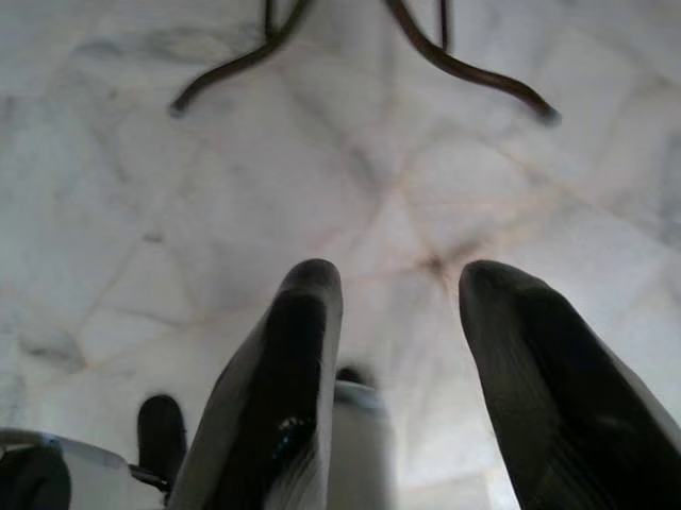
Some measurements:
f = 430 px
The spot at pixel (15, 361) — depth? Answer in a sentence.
The spot at pixel (15, 361) has a depth from the camera of 26.9 inches.

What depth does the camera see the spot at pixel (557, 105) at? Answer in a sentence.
The picture puts the spot at pixel (557, 105) at a depth of 29.8 inches.

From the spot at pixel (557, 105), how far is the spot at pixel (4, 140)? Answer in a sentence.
The 3D distance between the spot at pixel (557, 105) and the spot at pixel (4, 140) comes to 40.9 inches.

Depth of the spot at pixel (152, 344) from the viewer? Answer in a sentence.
The spot at pixel (152, 344) has a depth from the camera of 26.4 inches.

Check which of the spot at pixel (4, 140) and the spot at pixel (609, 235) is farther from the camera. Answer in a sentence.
When the spot at pixel (4, 140) and the spot at pixel (609, 235) are compared by camera distance, the farther is the spot at pixel (4, 140).

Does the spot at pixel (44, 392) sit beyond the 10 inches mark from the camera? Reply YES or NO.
YES

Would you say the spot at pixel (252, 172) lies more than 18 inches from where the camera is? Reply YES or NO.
YES

